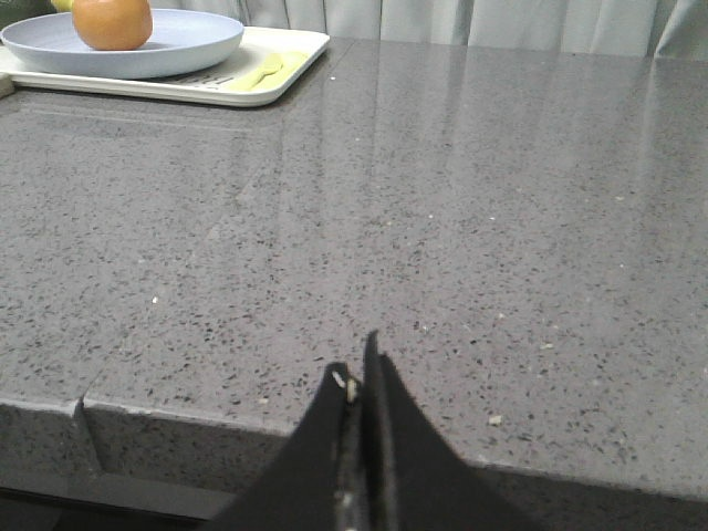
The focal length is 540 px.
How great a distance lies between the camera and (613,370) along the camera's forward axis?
20.8 centimetres

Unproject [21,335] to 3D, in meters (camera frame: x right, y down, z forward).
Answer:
(-0.128, 0.032, 0.214)

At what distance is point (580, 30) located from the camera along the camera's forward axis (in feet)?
2.212

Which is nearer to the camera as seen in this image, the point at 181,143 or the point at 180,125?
the point at 181,143

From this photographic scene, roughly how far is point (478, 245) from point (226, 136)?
0.212m

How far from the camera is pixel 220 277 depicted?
251mm

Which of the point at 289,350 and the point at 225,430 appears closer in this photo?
the point at 225,430

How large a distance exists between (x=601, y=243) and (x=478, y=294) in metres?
0.088

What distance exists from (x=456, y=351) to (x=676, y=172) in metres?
0.257

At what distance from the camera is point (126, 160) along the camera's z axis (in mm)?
357

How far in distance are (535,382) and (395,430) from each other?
0.134 metres

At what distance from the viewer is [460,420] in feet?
0.607

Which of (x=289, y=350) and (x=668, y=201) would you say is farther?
(x=668, y=201)

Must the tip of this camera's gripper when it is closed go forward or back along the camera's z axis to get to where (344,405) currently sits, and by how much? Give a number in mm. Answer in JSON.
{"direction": "back", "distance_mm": 24}

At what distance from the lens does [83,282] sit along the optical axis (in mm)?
244

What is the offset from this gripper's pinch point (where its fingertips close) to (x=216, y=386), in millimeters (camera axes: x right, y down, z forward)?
(-51, 16, 78)

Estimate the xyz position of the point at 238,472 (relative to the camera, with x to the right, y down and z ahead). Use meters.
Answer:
(-0.039, 0.076, 0.190)

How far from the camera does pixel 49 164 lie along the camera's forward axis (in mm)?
347

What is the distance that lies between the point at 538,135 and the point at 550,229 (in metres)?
0.153

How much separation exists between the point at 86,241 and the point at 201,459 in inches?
5.44

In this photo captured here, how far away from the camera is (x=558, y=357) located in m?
0.213

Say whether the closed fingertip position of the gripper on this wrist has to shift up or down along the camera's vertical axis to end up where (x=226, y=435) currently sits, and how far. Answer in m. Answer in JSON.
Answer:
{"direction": "down", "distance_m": 0.029}

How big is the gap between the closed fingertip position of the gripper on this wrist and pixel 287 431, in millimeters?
72

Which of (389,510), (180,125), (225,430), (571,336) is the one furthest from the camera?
(180,125)

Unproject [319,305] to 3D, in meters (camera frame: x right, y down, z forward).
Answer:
(-0.014, 0.023, 0.235)

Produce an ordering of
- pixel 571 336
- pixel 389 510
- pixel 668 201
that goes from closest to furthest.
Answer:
1. pixel 389 510
2. pixel 571 336
3. pixel 668 201

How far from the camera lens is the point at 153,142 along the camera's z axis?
38.6 centimetres
